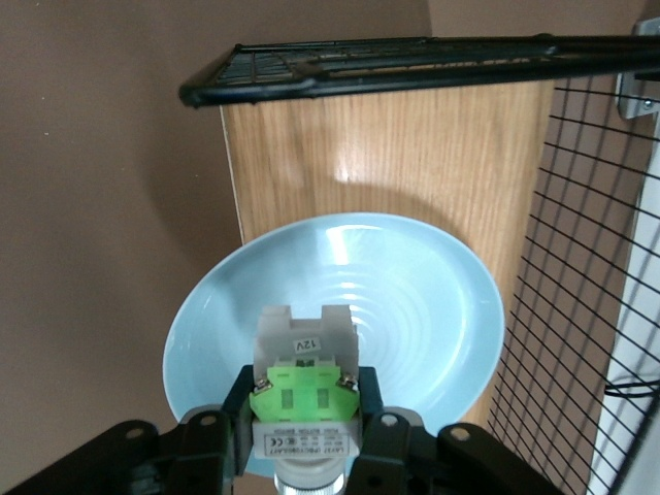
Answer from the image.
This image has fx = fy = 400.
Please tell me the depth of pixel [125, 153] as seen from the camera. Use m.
0.314m

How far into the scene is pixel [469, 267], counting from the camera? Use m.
0.212m

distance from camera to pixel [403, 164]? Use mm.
195mm

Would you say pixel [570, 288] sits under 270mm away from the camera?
No

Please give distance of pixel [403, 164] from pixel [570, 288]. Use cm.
37.7cm

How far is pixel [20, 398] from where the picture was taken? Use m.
0.400m

